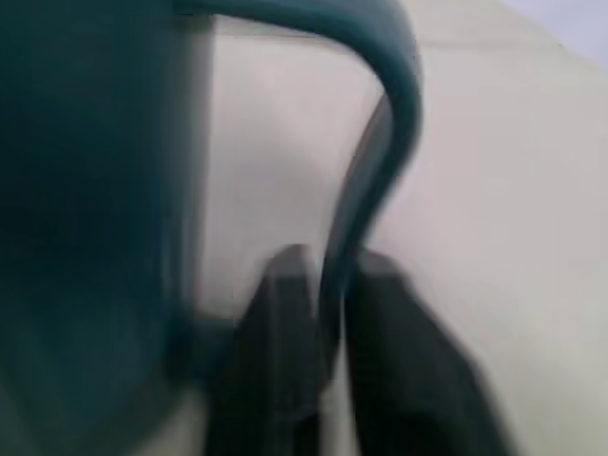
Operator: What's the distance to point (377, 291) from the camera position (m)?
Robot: 0.072 m or so.
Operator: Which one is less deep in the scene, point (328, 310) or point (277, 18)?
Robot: It looks like point (277, 18) is nearer.
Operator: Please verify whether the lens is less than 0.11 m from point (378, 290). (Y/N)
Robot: Y.
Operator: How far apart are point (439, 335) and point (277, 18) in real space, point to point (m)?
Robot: Looks like 0.045 m.
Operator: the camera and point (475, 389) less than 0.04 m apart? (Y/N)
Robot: N.
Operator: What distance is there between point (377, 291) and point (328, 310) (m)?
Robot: approx 0.009 m
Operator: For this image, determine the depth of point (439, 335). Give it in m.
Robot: Point (439, 335) sits about 0.068 m away.
